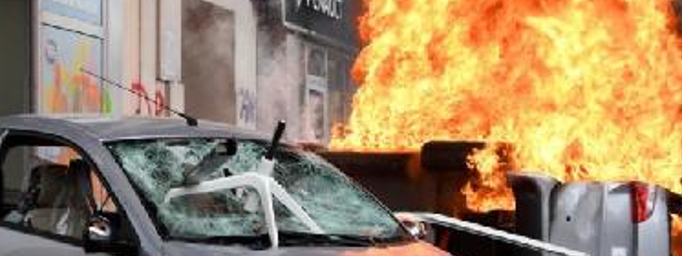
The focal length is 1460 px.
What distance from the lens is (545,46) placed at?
12.8m

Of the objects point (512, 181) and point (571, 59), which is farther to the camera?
point (571, 59)

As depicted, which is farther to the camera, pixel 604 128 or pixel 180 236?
pixel 604 128

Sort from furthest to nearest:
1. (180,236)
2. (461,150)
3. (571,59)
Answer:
1. (571,59)
2. (461,150)
3. (180,236)

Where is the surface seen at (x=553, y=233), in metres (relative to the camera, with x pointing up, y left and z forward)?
(-0.61, -1.23, 8.45)

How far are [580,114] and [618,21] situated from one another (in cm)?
148

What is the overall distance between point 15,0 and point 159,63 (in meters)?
5.91

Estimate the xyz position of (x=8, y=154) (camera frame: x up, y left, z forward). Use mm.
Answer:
(-123, 1548, 6811)

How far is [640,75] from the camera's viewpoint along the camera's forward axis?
12.7 metres

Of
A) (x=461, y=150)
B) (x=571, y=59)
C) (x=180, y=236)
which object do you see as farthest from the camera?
(x=571, y=59)

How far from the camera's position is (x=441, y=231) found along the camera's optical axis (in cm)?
907

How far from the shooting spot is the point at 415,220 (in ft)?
23.9

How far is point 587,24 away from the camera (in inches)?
510

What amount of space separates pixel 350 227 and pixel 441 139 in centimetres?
526

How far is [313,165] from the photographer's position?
694 centimetres

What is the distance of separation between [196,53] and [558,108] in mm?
9535

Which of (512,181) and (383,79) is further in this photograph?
(383,79)

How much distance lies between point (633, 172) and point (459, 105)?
76.4 inches

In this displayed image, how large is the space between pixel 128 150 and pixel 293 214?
2.49 feet

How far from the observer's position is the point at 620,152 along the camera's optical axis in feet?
37.7

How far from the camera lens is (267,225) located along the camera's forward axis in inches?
234

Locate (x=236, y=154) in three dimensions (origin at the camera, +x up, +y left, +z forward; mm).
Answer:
(-120, 471, 6601)

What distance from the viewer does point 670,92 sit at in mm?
12750
